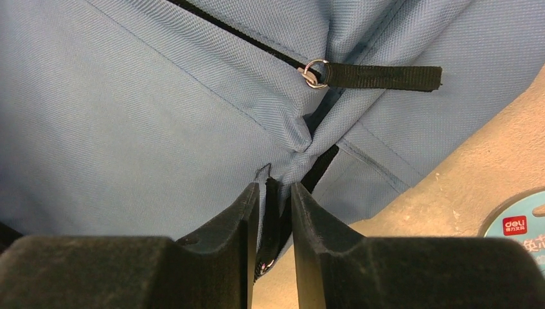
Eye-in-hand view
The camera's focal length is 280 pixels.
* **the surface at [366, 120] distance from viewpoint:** 0.14 m
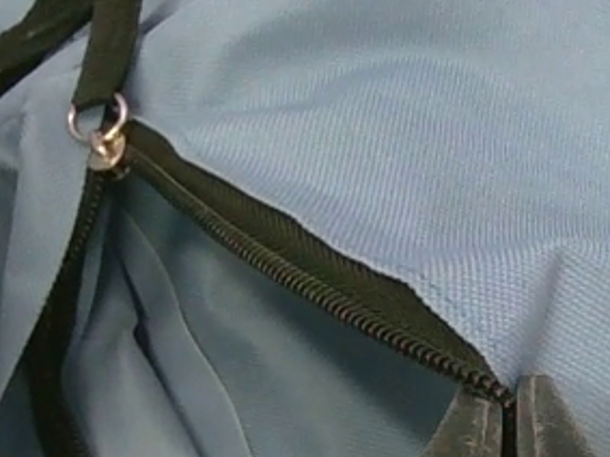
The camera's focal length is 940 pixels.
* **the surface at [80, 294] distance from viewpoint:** 0.23 m
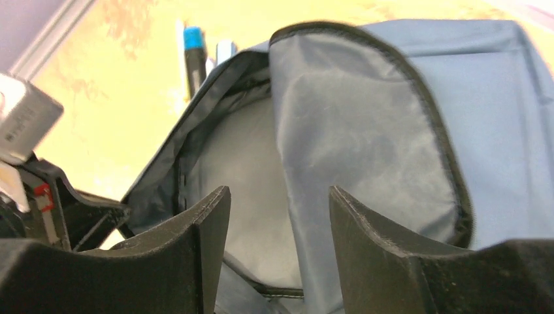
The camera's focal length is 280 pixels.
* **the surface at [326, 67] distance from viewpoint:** 0.23 m
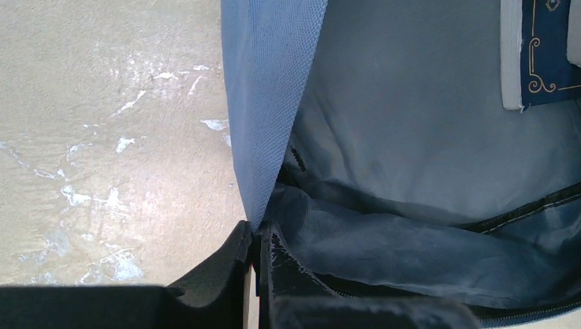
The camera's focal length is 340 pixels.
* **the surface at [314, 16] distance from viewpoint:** 0.12 m
